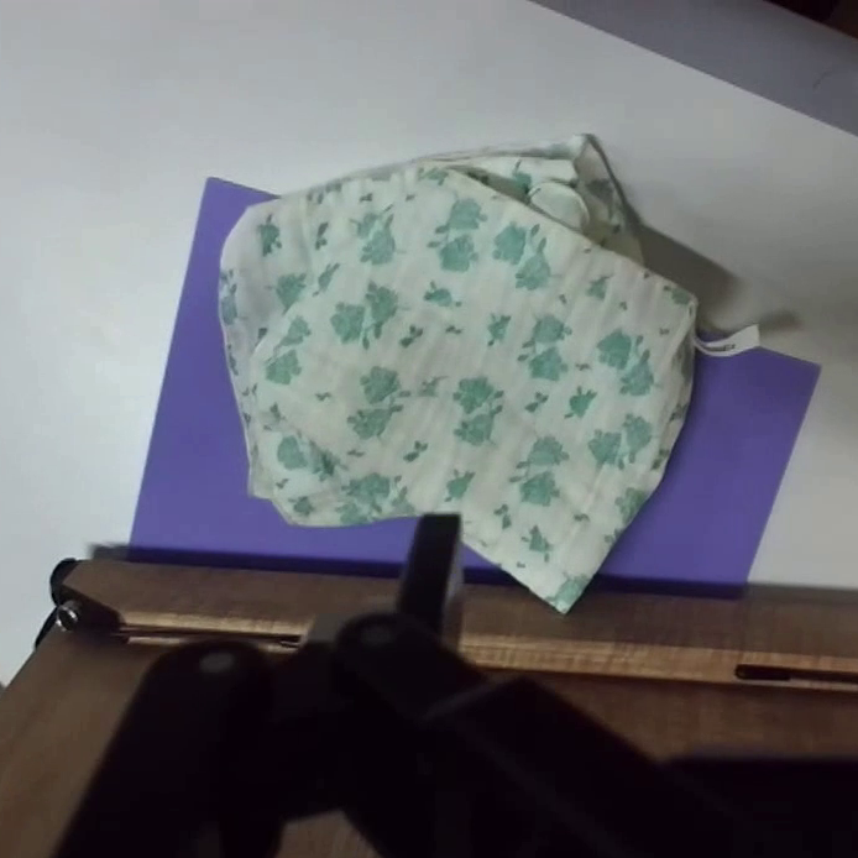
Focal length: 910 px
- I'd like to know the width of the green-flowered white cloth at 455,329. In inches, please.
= 7.0
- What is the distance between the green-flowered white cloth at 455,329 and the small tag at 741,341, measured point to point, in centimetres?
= 10.7
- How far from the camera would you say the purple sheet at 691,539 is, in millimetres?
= 382
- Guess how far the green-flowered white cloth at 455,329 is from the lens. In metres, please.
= 0.342
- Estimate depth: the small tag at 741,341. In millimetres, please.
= 336
